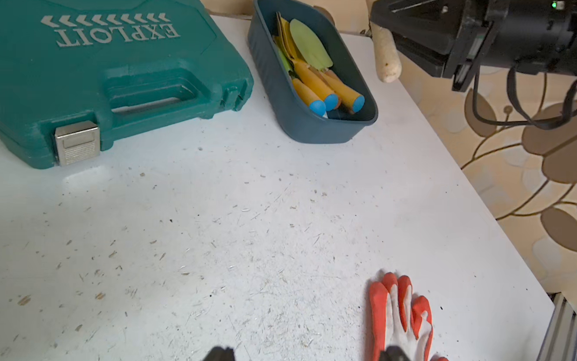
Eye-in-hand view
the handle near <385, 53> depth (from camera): 27.2 centimeters
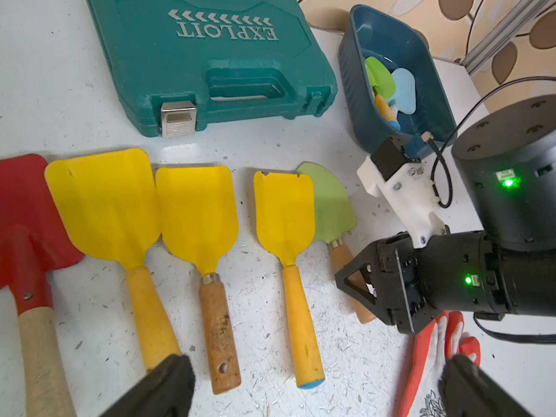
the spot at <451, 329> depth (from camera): 30.2 centimeters
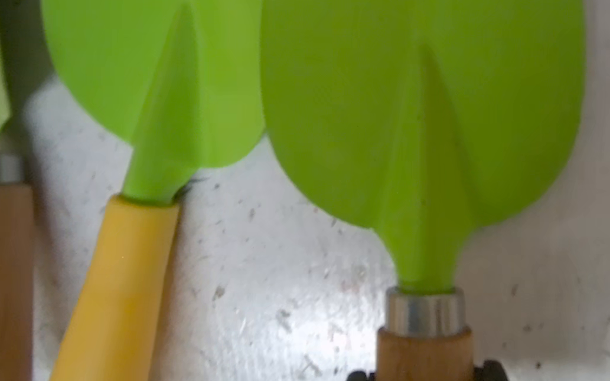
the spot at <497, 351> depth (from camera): 10.2 centimeters
